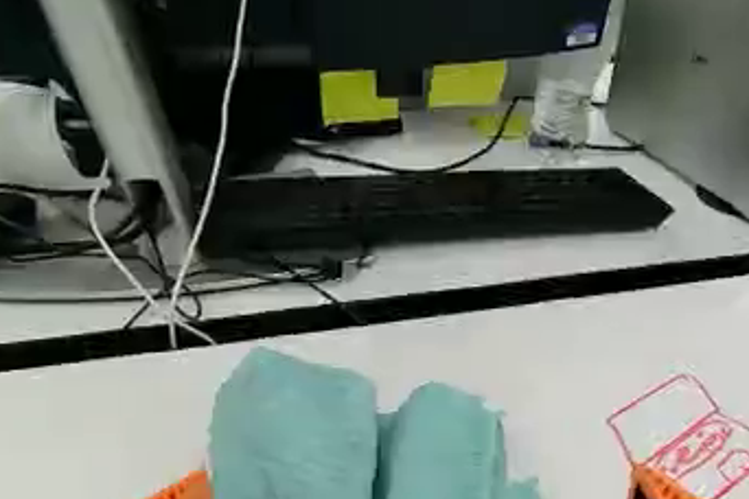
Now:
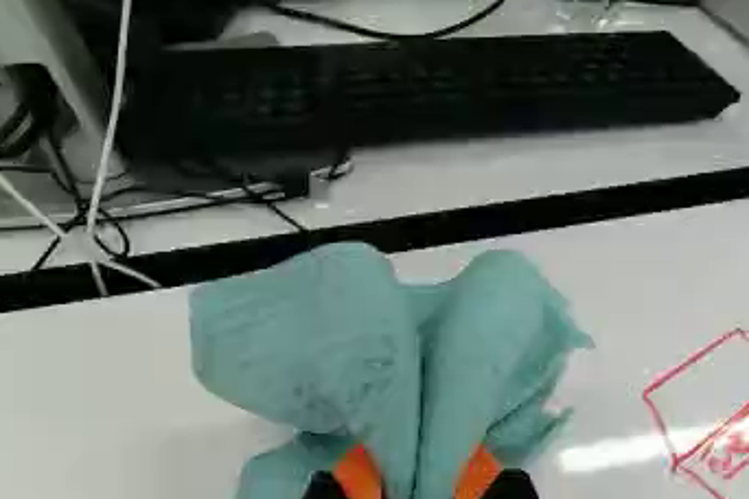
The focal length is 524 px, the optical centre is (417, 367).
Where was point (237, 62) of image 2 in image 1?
[286, 187]
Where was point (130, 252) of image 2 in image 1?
[201, 317]
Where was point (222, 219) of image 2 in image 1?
[273, 294]
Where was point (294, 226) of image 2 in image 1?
[329, 299]
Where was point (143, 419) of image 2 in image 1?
[207, 434]
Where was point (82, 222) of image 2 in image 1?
[167, 294]
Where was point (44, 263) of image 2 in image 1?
[133, 324]
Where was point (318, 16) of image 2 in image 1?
[349, 158]
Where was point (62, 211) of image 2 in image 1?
[152, 286]
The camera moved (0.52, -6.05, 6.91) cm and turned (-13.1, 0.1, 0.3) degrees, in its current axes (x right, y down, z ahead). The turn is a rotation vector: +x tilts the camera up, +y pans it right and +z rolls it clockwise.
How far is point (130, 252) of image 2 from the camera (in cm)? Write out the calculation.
Match in image 1: (201, 317)
Lens distortion: small
Corrected for the turn = (201, 317) rotated by (13.1, -0.1, -0.3) degrees = (189, 192)
Parallax in y = 192 − 252 = -60 px
Pixels from centre = 192 − 367 = -175 px
Depth = (focal length × move down − pixels from centre × move ahead) ÷ parallax = (524 × (-6.05) − (-175) × 6.91) ÷ (-60) = (-3170.2 − (-1209.25)) ÷ (-60) = -1960.95 ÷ (-60) = 32.7 cm
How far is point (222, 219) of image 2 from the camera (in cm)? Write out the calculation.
Match in image 1: (273, 294)
Lens distortion: small
Corrected for the turn = (273, 294) rotated by (13.1, -0.1, -0.3) degrees = (262, 166)
Parallax in y = 166 − 219 = -53 px
Pixels from centre = 166 − 367 = -201 px
Depth = (focal length × move down − pixels from centre × move ahead) ÷ parallax = (524 × (-6.05) − (-201) × 6.91) ÷ (-53) = (-3170.2 − (-1388.91)) ÷ (-53) = -1781.29 ÷ (-53) = 33.6 cm
